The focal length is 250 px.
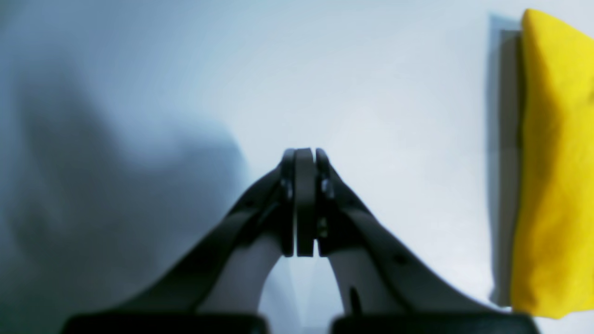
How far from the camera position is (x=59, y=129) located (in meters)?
0.200

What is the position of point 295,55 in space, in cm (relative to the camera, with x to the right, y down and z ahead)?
(-0.5, -8.7, 19.1)

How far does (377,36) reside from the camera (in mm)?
188

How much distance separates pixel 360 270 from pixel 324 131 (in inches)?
4.92

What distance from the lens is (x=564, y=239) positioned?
0.151 metres

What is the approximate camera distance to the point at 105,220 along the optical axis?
0.190m

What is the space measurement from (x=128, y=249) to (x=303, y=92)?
175 mm

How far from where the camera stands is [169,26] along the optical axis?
0.678 feet

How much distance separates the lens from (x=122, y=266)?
185 mm

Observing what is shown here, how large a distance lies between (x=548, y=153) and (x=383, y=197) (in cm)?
10.7

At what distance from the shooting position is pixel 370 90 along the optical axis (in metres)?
0.183

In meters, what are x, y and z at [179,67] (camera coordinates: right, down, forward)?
(-0.098, -0.081, 0.200)

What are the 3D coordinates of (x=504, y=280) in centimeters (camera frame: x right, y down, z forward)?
(12.9, 7.1, 16.0)

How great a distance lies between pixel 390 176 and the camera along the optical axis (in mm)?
173

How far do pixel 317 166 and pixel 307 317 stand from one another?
120 mm

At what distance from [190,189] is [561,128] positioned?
253mm

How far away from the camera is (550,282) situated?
148mm

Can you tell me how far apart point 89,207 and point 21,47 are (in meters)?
0.160
